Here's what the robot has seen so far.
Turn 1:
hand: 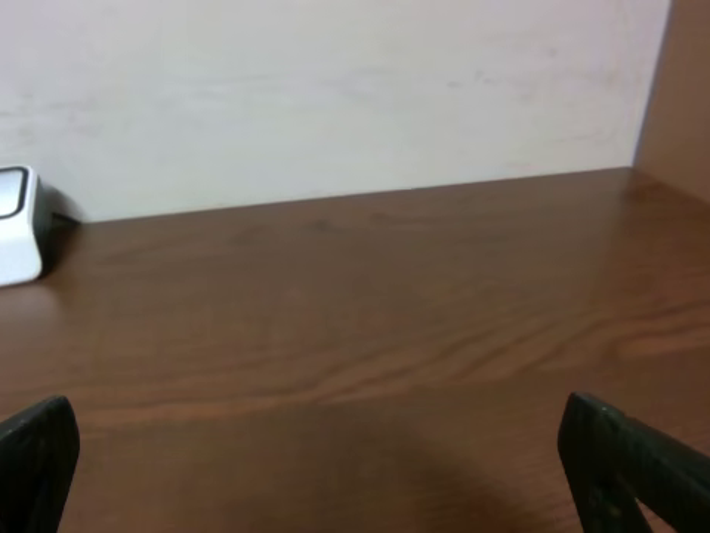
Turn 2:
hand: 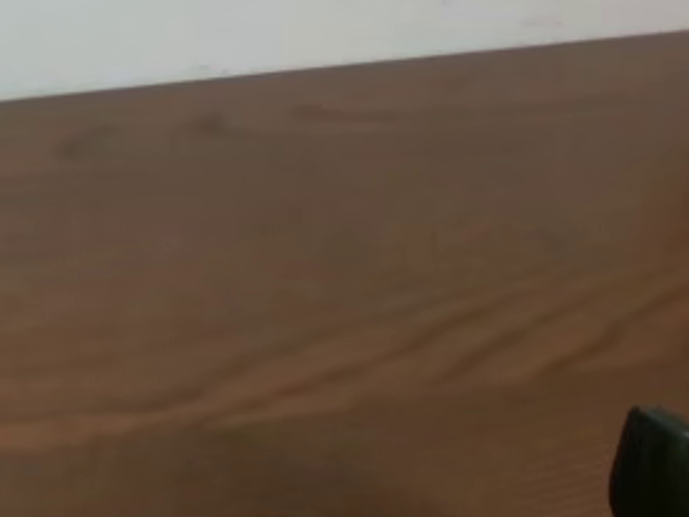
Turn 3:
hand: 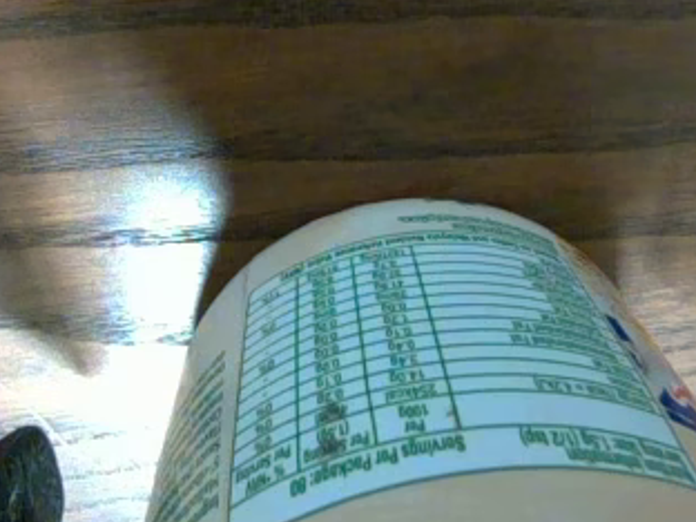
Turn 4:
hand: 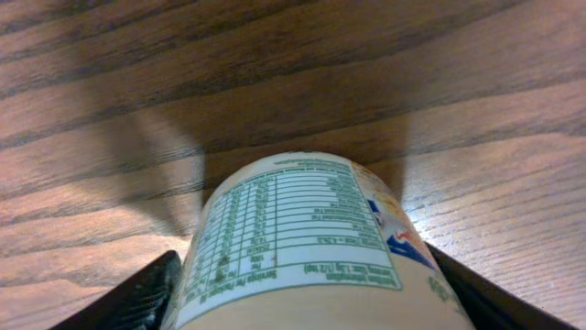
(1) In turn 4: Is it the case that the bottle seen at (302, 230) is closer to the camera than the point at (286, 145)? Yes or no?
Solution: yes
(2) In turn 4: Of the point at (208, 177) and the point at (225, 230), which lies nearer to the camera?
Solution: point at (225, 230)
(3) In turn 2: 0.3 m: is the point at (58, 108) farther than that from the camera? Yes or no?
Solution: yes
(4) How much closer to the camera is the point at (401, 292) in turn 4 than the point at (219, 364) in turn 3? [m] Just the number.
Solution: 0.035
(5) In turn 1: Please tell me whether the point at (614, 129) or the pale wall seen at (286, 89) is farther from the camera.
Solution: point at (614, 129)
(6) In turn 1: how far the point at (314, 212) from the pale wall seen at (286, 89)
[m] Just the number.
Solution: 0.146
